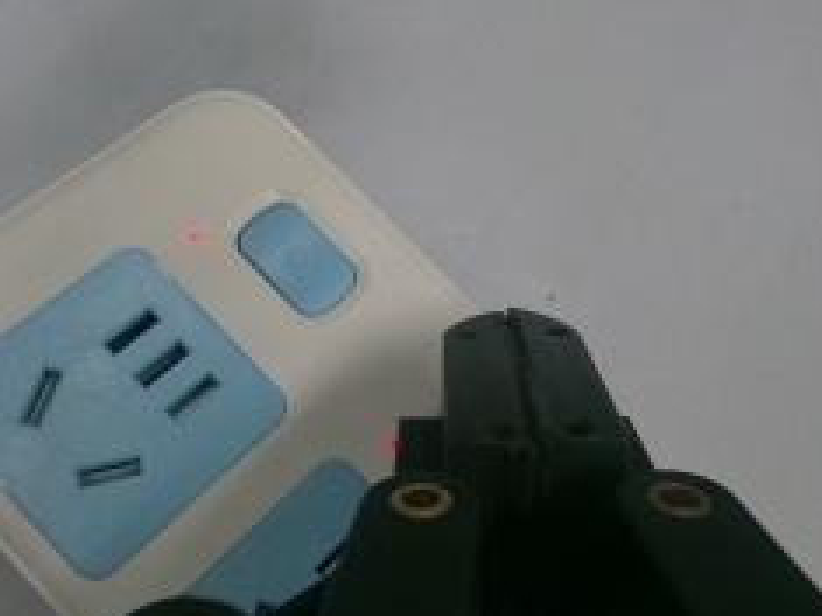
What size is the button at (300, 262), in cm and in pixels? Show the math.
Actual span ≈ 1.9 cm
Edge pixels: (255, 217), (341, 303)
Span in the image = √((341 - 255)² + (303 - 217)²) = 122 px
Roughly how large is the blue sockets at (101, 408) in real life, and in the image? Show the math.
Actual span ≈ 3.4 cm
Edge pixels: (8, 492), (207, 315)
Span in the image = √((207 - 8)² + (492 - 315)²) = 266 px
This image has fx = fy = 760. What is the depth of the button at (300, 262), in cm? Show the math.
Depth = focal length × actual span / span in the image = 760 × 1.9 / 122 = 11.8 cm
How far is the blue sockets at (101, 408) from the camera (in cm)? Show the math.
Depth = focal length × actual span / span in the image = 760 × 3.4 / 266 = 9.7 cm
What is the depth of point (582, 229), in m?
0.160
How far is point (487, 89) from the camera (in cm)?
16.7
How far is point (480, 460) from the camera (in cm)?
7.8
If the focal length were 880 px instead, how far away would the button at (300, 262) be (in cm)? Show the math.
Depth = focal length × actual span / span in the image = 880 × 1.9 / 122 = 13.7 cm
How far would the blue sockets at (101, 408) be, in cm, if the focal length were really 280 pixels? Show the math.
Depth = focal length × actual span / span in the image = 280 × 3.4 / 266 = 3.6 cm
